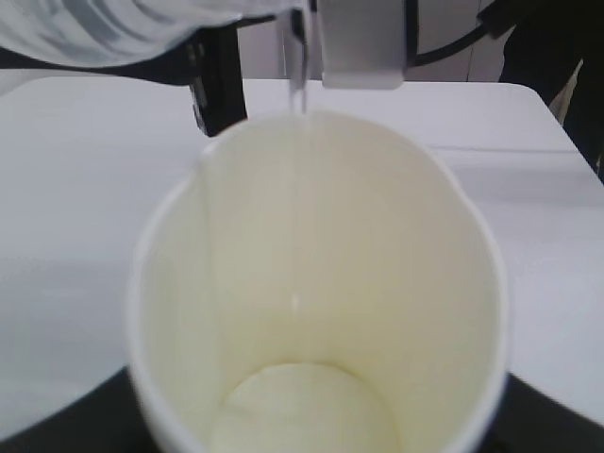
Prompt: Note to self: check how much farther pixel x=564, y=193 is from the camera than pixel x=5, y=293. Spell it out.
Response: six centimetres

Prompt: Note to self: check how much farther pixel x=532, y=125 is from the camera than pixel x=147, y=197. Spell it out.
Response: eight centimetres

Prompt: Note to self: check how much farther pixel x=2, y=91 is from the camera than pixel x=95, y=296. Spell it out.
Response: twenty-seven centimetres

